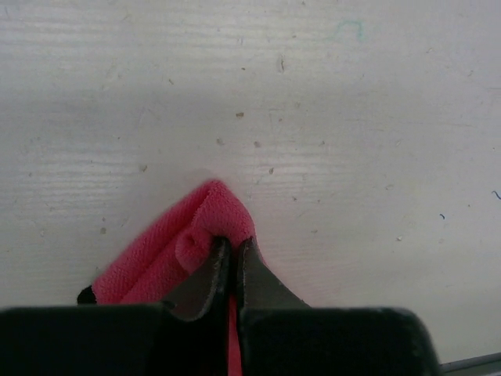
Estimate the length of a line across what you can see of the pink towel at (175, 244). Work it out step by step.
True size ≈ 8.3 cm
Edge pixels: (95, 299), (240, 202)
Size in the image = sqrt((240 - 95)^2 + (299 - 202)^2) = 174 px
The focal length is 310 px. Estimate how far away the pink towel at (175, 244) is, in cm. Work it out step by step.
Depth = focal length * true size / size in the image = 310 * 8.3 / 174 = 14.8 cm
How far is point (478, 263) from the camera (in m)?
0.207
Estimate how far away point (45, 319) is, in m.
0.032
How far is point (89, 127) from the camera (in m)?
0.128
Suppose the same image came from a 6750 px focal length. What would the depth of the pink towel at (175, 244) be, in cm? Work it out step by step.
Depth = focal length * true size / size in the image = 6750 * 8.3 / 174 = 322.0 cm
